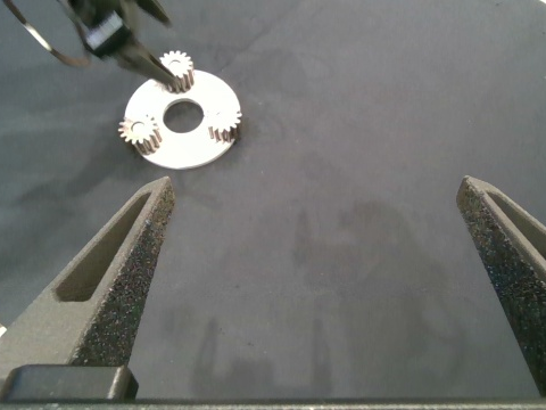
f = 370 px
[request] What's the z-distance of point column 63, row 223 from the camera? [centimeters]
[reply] 40.8 cm
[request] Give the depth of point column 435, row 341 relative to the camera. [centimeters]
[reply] 37.2 cm
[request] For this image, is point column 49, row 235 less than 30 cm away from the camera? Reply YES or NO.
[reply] NO
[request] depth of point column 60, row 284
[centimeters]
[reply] 8.2 cm
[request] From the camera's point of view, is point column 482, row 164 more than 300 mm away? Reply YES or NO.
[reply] YES
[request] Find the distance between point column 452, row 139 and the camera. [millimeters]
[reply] 459 mm
